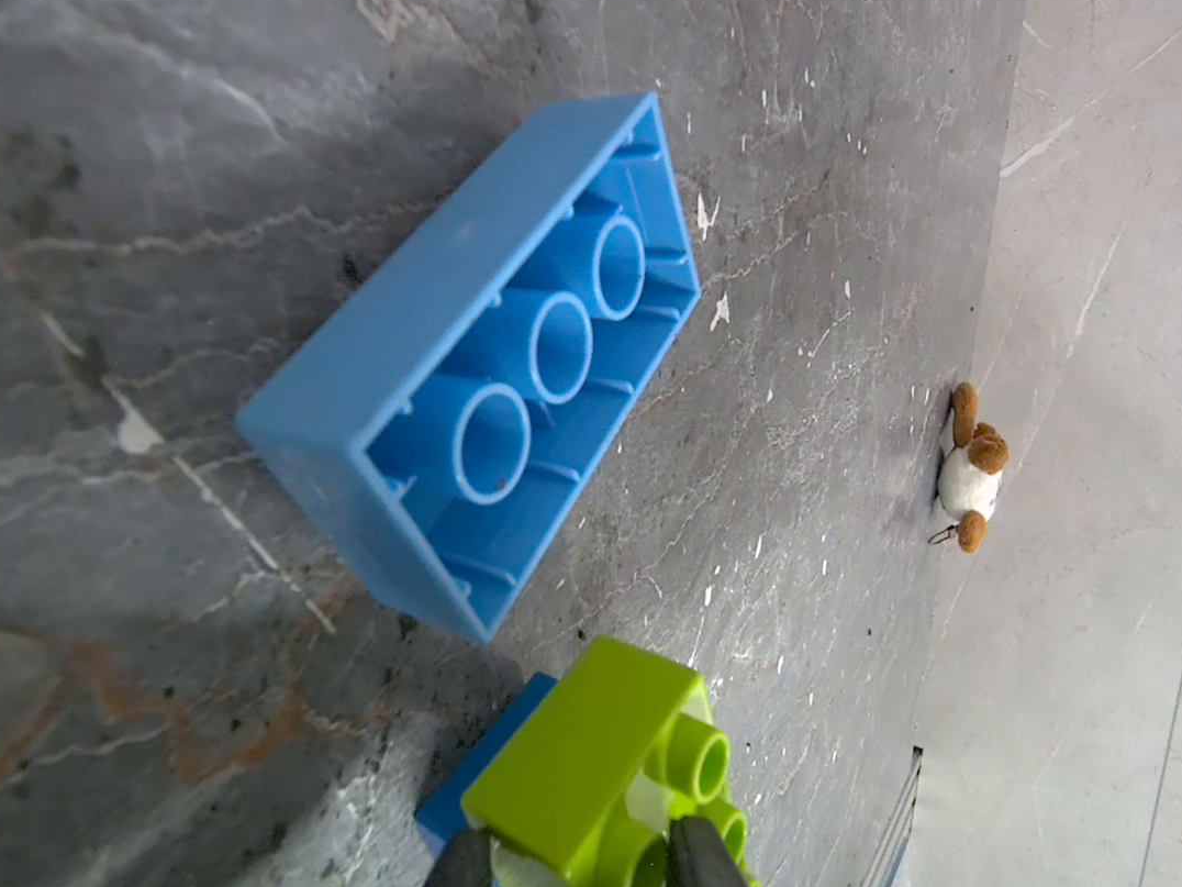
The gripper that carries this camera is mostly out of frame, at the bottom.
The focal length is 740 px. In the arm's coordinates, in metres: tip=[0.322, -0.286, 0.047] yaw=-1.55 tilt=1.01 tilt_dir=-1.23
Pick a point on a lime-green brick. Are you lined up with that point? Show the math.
Lime-green brick: pixel (591, 795)
Where the gripper would land if lowered vertically: (580, 873)
Error right in the picture: about 0.003 m
Error up in the picture: about 0.009 m
Picture right, in the arm's axes = (cos(yaw), sin(yaw)) = (cos(-1.55), sin(-1.55)) = (0.021, -1.000)
Picture up, in the arm's axes = (-sin(yaw), cos(yaw)) = (1.000, 0.021)
Move = error right * picture right + error up * picture up = 0.003 * (0.021, -1.000) + 0.009 * (1.000, 0.021) = (0.009, -0.003) m
Goal = tip + move = (0.322, -0.286) + (0.009, -0.003) = (0.331, -0.289) m
Distance to move = sqrt(0.009^2 + (-0.003)^2) = 0.009 m
Lined up (within 0.02 m)? 0.009 < 0.02, so yes
